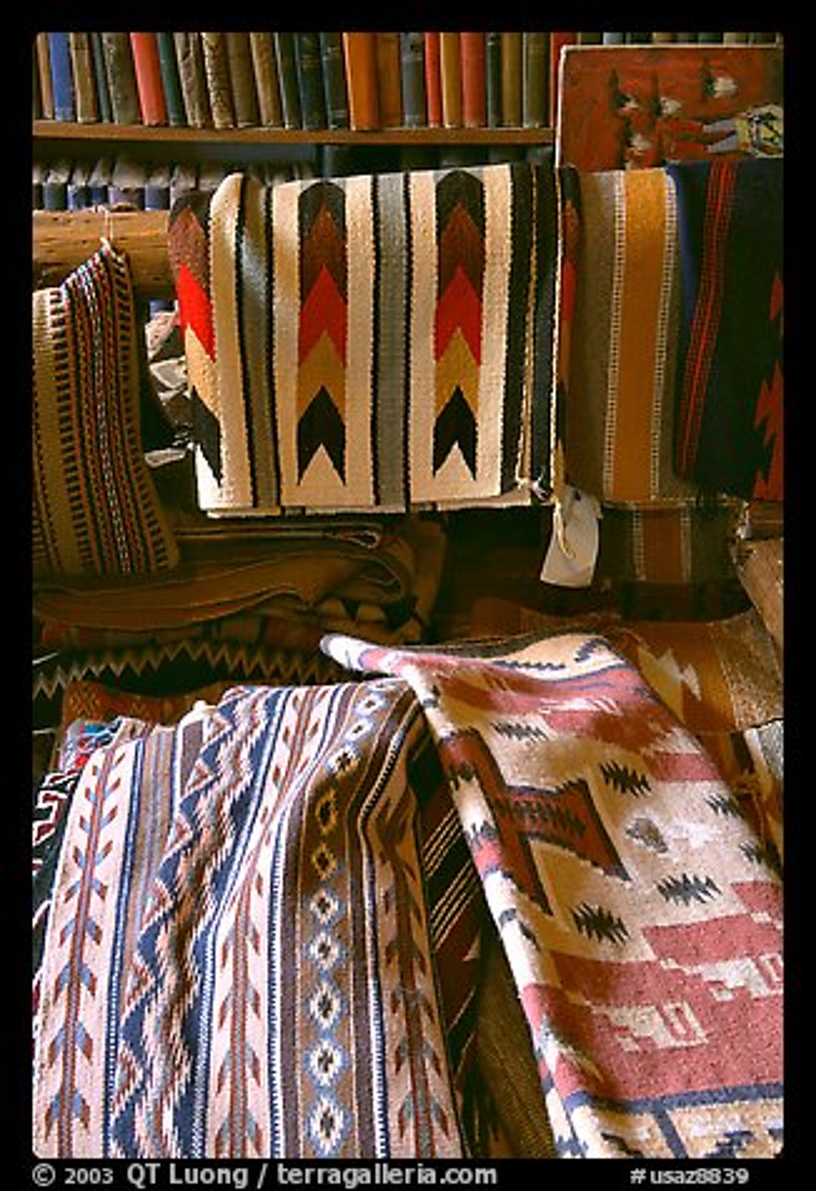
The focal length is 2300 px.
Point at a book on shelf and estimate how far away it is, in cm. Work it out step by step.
Location: (361, 78)
Opposite edges: (359, 31), (366, 128)
Size in the image = √((366 - 359)² + (128 - 31)²) = 97 px
Physical size ≈ 17.7 cm
Depth = focal length × physical size / size in the image = 2300 × 17.7 / 97 = 419.7 cm
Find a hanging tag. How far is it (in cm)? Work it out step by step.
Location: (571, 541)
Opposite edges: (566, 586), (579, 491)
Size in the image = √((579 - 566)² + (586 - 491)²) = 96 px
Physical size ≈ 12.4 cm
Depth = focal length × physical size / size in the image = 2300 × 12.4 / 96 = 297.1 cm
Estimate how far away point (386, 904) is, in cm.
254.6
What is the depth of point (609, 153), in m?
3.347
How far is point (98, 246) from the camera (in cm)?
289.0
